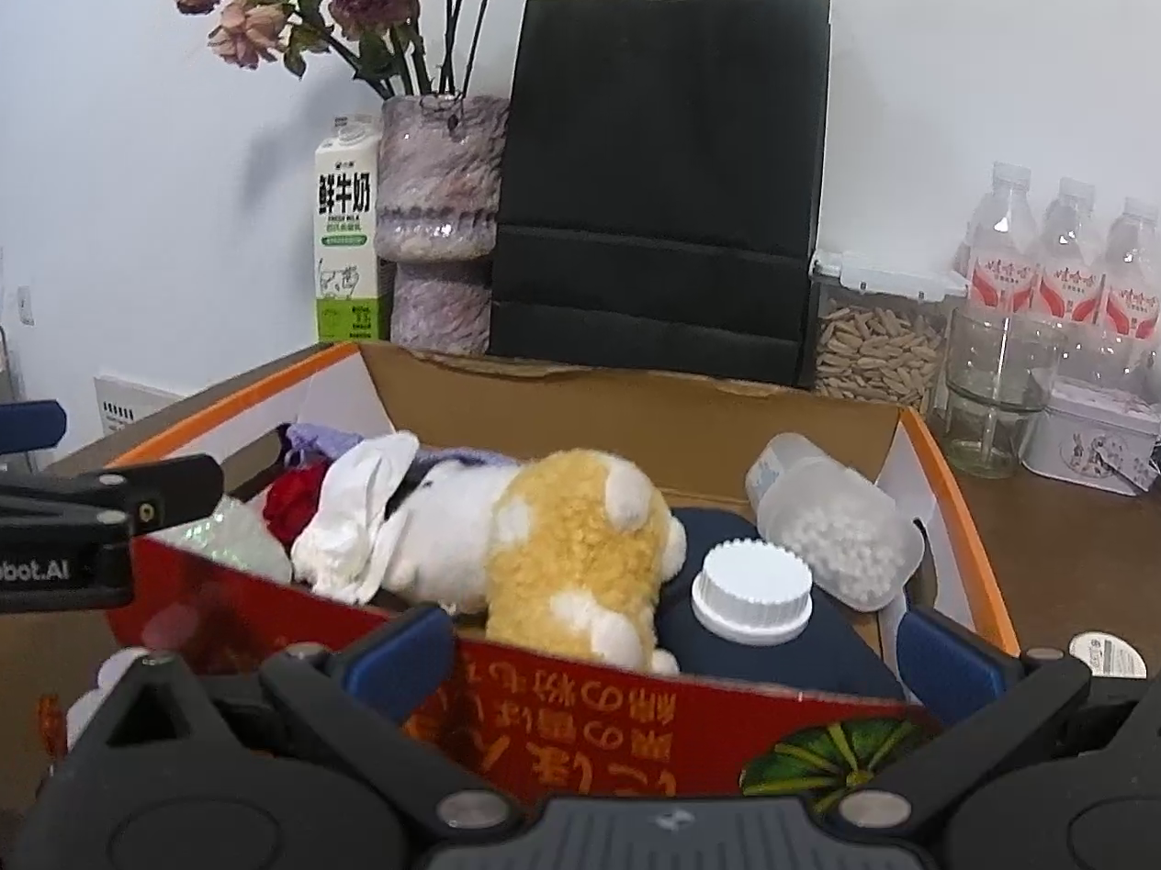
(1) Which way, up or down in the image, would the milk carton located at (352, 280) have to slide to end up at the plush toy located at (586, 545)? Answer in JSON.
Solution: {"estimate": "down"}
(2) In this photo, which way must the milk carton located at (352, 280) travel vertically to reach the white round lid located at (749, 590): up or down? Answer in JSON.
Solution: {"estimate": "down"}
(3) i need to know: does the milk carton located at (352, 280) go farther from the camera or closer to the camera when it's moved to the plush toy? Answer in JSON.
Solution: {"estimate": "closer"}
(4) Which side of the image should the milk carton located at (352, 280) move toward to become horizontally centred? Answer in JSON.
Solution: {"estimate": "right"}
(5) depth check: moving the milk carton located at (352, 280) to the white round lid, does it go closer to the camera or farther from it? Answer in JSON.
Solution: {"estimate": "closer"}
